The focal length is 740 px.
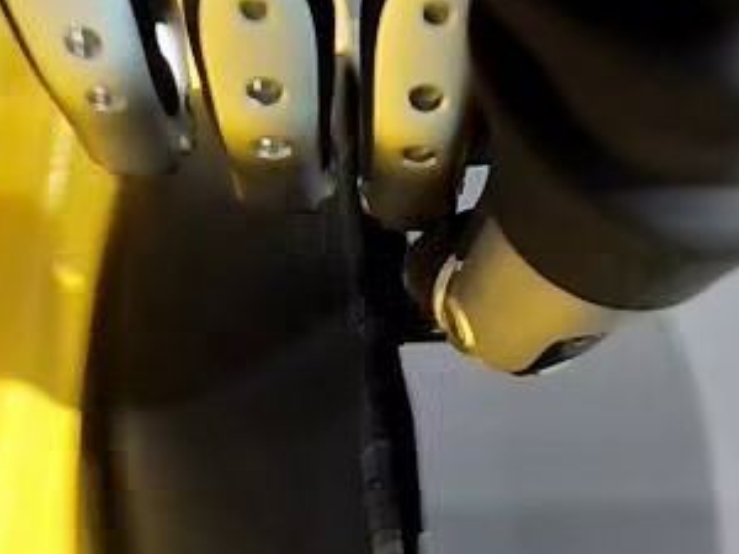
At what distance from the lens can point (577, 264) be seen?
8.3 centimetres

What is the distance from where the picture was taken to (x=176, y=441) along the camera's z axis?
0.377 ft

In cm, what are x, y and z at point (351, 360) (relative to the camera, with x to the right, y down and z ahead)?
(-0.3, 1.3, 11.8)

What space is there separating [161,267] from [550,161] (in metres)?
0.08

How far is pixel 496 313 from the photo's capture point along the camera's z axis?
3.98 inches

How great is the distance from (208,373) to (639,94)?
8.1 centimetres

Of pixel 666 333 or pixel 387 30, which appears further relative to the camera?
pixel 666 333

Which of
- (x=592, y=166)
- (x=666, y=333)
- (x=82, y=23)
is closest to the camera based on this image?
(x=592, y=166)

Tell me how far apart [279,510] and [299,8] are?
0.239 feet

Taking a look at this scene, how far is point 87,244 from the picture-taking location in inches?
5.18

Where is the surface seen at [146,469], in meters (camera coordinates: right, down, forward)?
(-0.034, 0.029, 0.114)

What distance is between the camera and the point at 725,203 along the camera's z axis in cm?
6.9

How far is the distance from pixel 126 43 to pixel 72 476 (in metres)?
0.07

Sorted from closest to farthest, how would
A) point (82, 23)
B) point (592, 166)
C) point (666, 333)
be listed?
1. point (592, 166)
2. point (82, 23)
3. point (666, 333)

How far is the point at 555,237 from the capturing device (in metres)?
0.08

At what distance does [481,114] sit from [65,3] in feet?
0.18

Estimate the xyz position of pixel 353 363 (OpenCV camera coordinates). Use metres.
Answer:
(-0.003, 0.014, 0.118)

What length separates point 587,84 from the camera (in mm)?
65

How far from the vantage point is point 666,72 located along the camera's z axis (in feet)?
0.20

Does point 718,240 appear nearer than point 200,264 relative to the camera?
Yes

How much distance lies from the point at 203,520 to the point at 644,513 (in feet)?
2.35

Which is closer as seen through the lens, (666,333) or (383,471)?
(383,471)

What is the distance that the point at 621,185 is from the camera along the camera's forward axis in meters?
0.07
